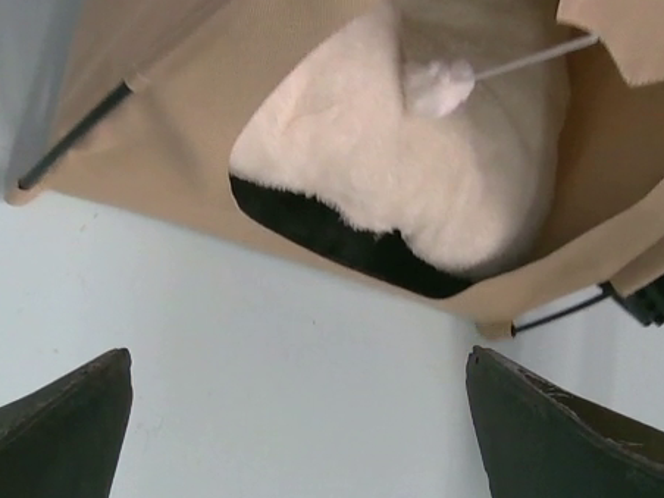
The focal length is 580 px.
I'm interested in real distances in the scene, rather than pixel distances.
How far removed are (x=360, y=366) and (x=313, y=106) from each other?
0.211m

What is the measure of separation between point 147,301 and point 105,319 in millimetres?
28

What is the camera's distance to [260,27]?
22.2 centimetres

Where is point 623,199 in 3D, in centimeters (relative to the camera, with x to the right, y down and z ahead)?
(18.1, -3.1, 36.7)

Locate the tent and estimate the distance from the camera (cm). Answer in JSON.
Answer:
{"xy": [199, 99], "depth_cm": 24.8}

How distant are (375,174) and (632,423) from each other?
279 mm

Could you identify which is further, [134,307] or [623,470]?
[134,307]

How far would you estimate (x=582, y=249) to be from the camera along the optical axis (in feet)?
1.296

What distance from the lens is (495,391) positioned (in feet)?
0.417

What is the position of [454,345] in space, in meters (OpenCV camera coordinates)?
(0.109, 0.086, 0.509)

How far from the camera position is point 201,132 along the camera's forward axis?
0.266 meters

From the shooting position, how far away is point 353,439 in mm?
433

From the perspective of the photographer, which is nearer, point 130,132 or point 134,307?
point 130,132

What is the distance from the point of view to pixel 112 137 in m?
0.278

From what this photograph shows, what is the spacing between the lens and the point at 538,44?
44.1cm

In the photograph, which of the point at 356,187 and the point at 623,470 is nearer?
the point at 623,470

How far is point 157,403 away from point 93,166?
0.490ft

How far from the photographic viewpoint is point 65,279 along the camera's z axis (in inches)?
12.89
